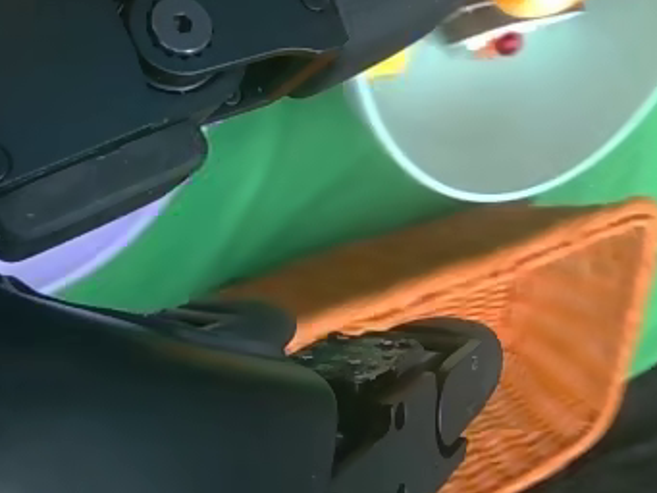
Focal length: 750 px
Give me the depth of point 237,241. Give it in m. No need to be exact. 0.37 m.
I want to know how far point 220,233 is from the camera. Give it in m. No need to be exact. 0.36 m.
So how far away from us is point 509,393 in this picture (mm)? 514 mm.
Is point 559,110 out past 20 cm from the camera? Yes.
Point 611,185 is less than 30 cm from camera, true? No.
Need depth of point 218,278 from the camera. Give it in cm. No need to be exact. 38 cm.
